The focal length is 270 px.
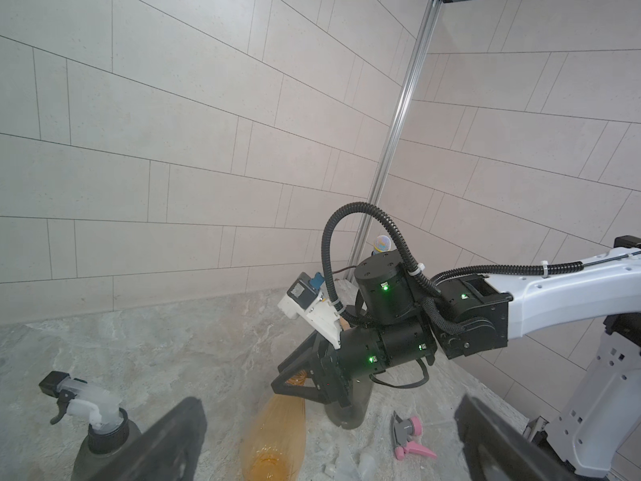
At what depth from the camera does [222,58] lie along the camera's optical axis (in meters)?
0.602

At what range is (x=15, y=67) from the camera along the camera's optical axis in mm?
458

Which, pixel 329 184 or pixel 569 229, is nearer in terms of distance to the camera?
pixel 569 229

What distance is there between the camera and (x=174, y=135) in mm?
607

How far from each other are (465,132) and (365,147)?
30.8 cm

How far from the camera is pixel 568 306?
0.891 feet

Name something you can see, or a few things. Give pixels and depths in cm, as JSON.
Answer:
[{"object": "translucent nozzle", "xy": [350, 464], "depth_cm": 42.3}]

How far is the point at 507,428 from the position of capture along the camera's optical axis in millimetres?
68

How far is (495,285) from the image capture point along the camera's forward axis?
28.9cm

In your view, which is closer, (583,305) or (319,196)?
(583,305)

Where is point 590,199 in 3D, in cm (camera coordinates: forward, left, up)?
(60.4, -63.1, 8.9)

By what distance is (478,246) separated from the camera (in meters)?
0.782

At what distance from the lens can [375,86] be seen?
2.792 feet

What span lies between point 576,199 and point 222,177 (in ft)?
2.843

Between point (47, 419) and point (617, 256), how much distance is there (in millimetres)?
749

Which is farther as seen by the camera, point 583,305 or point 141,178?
point 141,178

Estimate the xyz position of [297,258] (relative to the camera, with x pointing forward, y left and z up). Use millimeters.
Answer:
(937, 81, -61)
